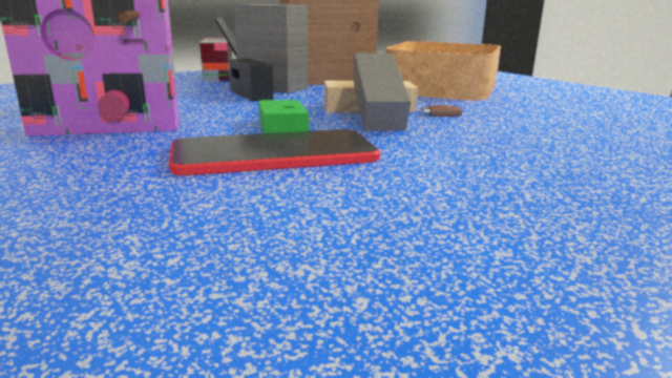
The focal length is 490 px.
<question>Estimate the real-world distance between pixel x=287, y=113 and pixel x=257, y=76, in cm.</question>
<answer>16 centimeters.</answer>
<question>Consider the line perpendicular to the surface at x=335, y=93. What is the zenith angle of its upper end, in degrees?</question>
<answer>90°.</answer>
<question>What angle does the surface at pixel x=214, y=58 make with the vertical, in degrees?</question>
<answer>0°.</answer>
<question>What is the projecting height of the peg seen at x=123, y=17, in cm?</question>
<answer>5 centimeters.</answer>
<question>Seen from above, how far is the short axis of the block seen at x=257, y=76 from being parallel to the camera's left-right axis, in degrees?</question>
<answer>30°.</answer>
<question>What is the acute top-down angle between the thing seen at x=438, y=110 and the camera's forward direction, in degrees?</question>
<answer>87°.</answer>
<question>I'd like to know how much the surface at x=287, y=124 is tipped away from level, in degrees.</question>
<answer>90°.</answer>
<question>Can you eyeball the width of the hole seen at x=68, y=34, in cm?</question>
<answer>4 centimeters.</answer>
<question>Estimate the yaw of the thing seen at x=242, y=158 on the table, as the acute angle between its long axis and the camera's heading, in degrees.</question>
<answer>74°.</answer>
